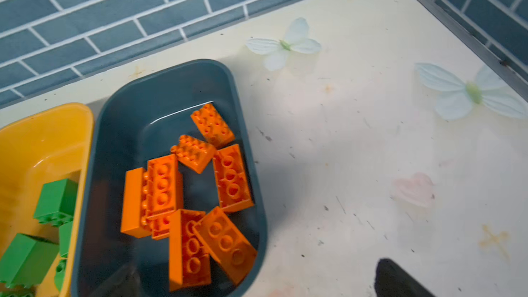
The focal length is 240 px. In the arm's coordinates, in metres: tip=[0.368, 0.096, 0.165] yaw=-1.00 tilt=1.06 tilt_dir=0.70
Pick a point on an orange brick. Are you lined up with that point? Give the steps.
Orange brick: at (230, 249)
Going straight down, the gripper lands at: (290, 290)
Offset right in the image ≈ -0.052 m
Offset up in the image ≈ 0.031 m
Image right, in the arm's axes = (cos(yaw), sin(yaw)) = (cos(-1.00), sin(-1.00)) = (0.540, -0.841)
Image up, in the arm's axes = (-sin(yaw), cos(yaw)) = (0.841, 0.540)
Move = offset right * image right + offset up * image up = -0.052 * (0.540, -0.841) + 0.031 * (0.841, 0.540) = (-0.002, 0.060) m
Goal = tip + move = (0.368, 0.096) + (-0.002, 0.060) = (0.366, 0.156) m
Distance to move = sqrt((-0.002)^2 + 0.060^2) = 0.060 m
Lined up (within 0.02 m)? 0.060 >= 0.02, so no
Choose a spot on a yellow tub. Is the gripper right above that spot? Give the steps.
Yellow tub: at (35, 153)
Going straight down, the gripper lands at: (290, 290)
Offset right in the image ≈ -0.336 m
Offset up in the image ≈ 0.156 m
Image right, in the arm's axes = (cos(yaw), sin(yaw)) = (cos(-1.00), sin(-1.00)) = (0.540, -0.841)
Image up, in the arm's axes = (-sin(yaw), cos(yaw)) = (0.841, 0.540)
Move = offset right * image right + offset up * image up = -0.336 * (0.540, -0.841) + 0.156 * (0.841, 0.540) = (-0.050, 0.367) m
Goal = tip + move = (0.368, 0.096) + (-0.050, 0.367) = (0.318, 0.463) m
Distance to move = sqrt((-0.050)^2 + 0.367^2) = 0.370 m
Lined up (within 0.02 m)? 0.370 >= 0.02, so no
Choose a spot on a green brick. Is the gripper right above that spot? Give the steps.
Green brick: at (23, 266)
Going straight down, the gripper lands at: (290, 290)
Offset right in the image ≈ -0.265 m
Offset up in the image ≈ 0.022 m
Image right, in the arm's axes = (cos(yaw), sin(yaw)) = (cos(-1.00), sin(-1.00)) = (0.540, -0.841)
Image up, in the arm's axes = (-sin(yaw), cos(yaw)) = (0.841, 0.540)
Move = offset right * image right + offset up * image up = -0.265 * (0.540, -0.841) + 0.022 * (0.841, 0.540) = (-0.125, 0.235) m
Goal = tip + move = (0.368, 0.096) + (-0.125, 0.235) = (0.243, 0.331) m
Distance to move = sqrt((-0.125)^2 + 0.235^2) = 0.266 m
Lined up (within 0.02 m)? 0.266 >= 0.02, so no
